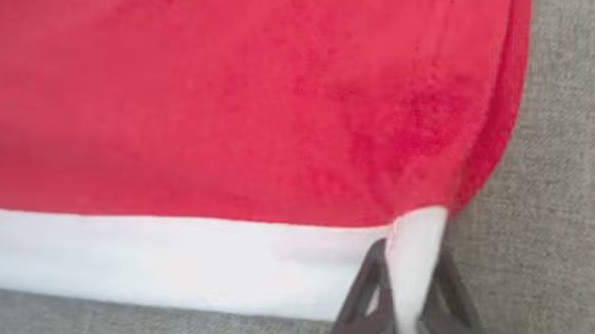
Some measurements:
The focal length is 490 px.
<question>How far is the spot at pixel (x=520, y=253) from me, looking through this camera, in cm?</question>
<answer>8.5</answer>
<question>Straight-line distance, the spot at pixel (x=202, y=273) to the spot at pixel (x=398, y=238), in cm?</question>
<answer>4.6</answer>
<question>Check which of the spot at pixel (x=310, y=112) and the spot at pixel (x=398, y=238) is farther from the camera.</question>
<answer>spot at pixel (x=310, y=112)</answer>
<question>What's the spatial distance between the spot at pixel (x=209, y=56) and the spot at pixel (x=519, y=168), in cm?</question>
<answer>7.4</answer>
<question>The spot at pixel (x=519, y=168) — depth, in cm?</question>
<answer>9.0</answer>
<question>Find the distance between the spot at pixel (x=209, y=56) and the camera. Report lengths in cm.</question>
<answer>12.1</answer>
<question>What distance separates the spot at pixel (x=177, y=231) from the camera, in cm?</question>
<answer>11.5</answer>
